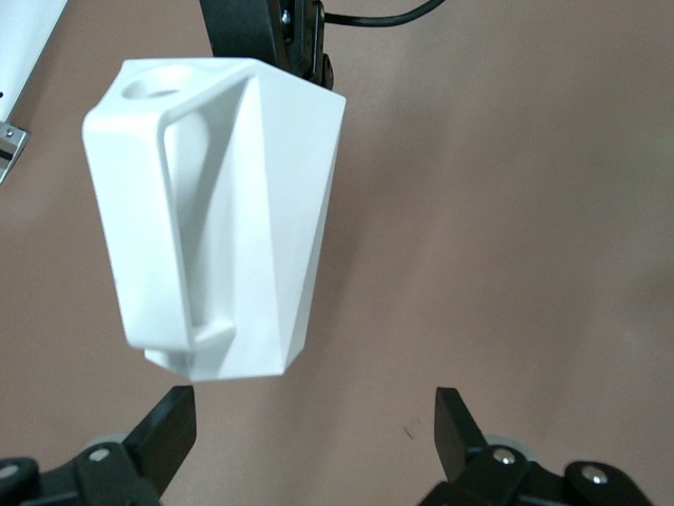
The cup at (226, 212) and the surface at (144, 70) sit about 2.7 inches from each other.
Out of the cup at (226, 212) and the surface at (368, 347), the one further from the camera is the surface at (368, 347).
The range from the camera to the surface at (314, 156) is 8.0 inches.
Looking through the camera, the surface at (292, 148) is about 7.6 inches away.
